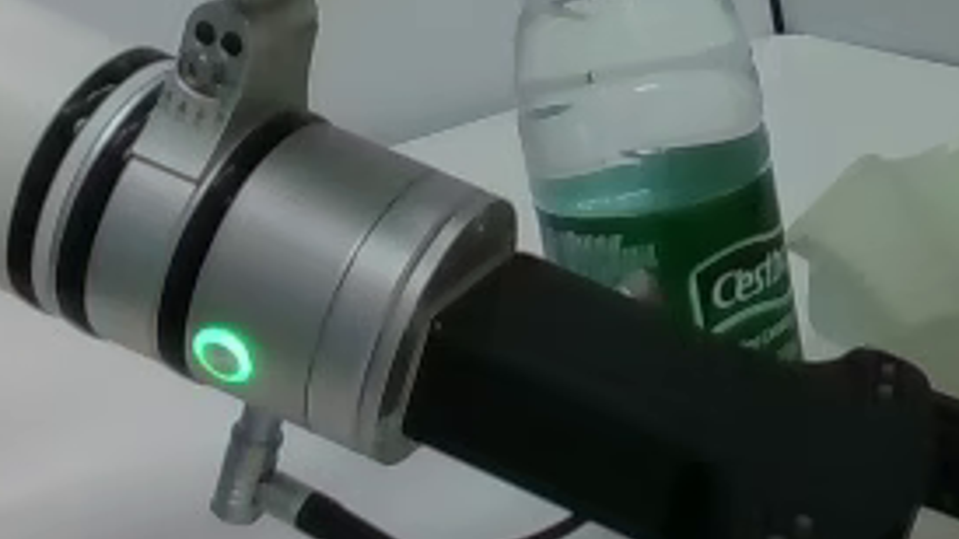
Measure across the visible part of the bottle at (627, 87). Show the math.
Real span ≈ 5.7 cm
Edge pixels: (518, 105), (752, 67)
Span in the image = sqrt((752 - 518)^2 + (105 - 67)^2) = 237 px
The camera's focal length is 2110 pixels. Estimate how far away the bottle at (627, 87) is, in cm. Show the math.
Depth = focal length * real span / span in the image = 2110 * 5.7 / 237 = 50.7 cm
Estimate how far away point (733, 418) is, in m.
0.372
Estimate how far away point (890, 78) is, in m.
0.904
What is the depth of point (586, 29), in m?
0.497
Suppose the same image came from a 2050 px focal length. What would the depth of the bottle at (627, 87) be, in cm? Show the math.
Depth = focal length * real span / span in the image = 2050 * 5.7 / 237 = 49.3 cm
